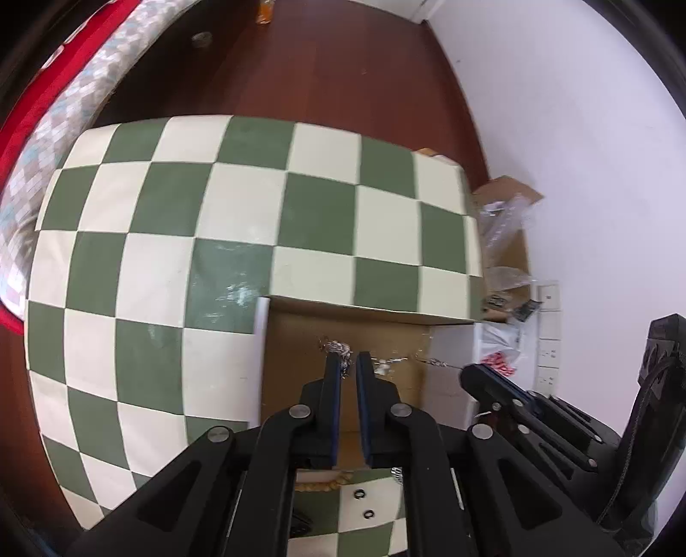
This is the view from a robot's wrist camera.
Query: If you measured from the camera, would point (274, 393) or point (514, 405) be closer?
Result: point (514, 405)
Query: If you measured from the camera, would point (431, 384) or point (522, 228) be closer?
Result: point (431, 384)
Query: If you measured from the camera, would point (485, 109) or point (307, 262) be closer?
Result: point (307, 262)
